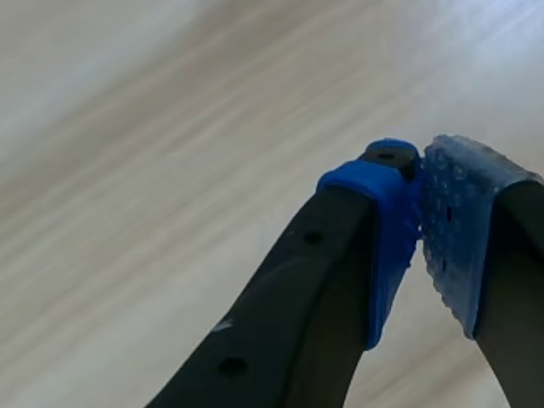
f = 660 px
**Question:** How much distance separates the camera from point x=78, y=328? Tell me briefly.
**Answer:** From where the picture was taken, point x=78, y=328 is about 25 centimeters away.

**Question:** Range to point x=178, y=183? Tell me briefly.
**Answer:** Point x=178, y=183 lies at roughly 25 centimeters from the camera.

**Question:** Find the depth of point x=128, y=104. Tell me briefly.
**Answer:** Looking through the camera, point x=128, y=104 is about 26 centimeters away.

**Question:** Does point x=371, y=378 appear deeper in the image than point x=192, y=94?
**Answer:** No.

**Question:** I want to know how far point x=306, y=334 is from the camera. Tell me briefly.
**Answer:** Point x=306, y=334 sits 8 centimeters from the camera.

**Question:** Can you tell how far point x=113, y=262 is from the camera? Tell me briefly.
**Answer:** Looking through the camera, point x=113, y=262 is about 25 centimeters away.

